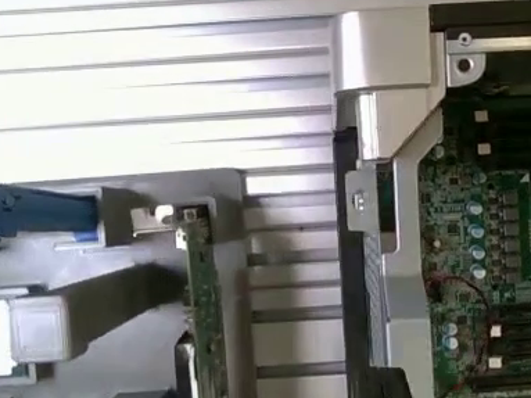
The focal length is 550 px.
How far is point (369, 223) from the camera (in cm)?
22.6
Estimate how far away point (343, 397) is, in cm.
38.2
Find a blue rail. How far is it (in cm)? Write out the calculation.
Location: (20, 211)
Edge pixels: (18, 186), (18, 233)
Size in pixels = 233 - 186 = 47 px
True size ≈ 2.3 cm
Distance from the camera = focal length * true size / size in pixels = 550 * 2.3 / 47 = 26.9 cm
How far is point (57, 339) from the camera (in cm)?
23.2
